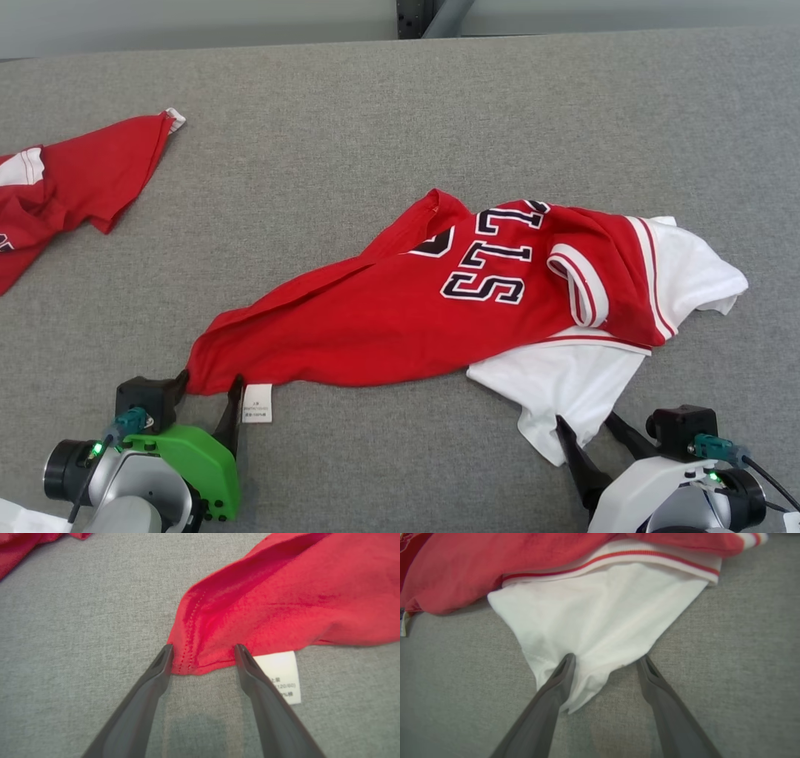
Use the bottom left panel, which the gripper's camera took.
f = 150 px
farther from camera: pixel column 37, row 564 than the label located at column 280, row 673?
yes

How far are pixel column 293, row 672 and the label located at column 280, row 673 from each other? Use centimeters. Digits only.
0.8

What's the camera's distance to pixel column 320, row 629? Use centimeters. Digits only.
9.6

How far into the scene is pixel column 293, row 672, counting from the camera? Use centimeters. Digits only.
9.3

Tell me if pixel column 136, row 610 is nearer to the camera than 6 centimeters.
no

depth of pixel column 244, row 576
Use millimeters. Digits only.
99

